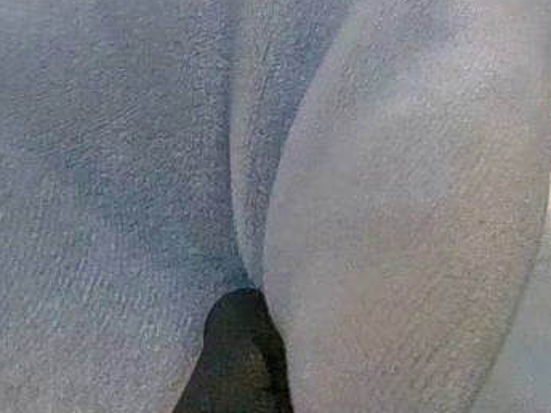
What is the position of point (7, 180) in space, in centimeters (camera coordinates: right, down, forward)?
(-4.2, -0.4, 9.9)

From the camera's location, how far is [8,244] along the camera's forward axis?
0.314ft

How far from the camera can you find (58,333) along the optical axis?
96 millimetres

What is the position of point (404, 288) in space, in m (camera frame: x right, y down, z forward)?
(0.013, 0.008, 0.065)

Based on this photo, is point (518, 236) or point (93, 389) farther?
point (93, 389)

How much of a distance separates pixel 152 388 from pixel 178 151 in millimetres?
37

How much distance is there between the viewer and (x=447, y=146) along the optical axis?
0.237 ft

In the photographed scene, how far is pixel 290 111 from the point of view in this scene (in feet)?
0.32

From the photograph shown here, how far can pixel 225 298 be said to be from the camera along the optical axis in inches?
3.52

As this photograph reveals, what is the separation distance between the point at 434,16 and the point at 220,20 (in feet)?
0.11

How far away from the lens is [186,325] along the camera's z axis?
0.10 metres

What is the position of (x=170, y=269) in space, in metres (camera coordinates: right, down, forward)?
(-0.017, 0.010, 0.102)

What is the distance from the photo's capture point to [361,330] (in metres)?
0.07

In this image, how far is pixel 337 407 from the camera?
0.06 meters

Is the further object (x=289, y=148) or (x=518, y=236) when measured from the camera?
(x=289, y=148)

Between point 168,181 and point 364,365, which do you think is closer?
point 364,365

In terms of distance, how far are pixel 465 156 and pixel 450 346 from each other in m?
0.02

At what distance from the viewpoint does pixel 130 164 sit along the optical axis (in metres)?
0.10
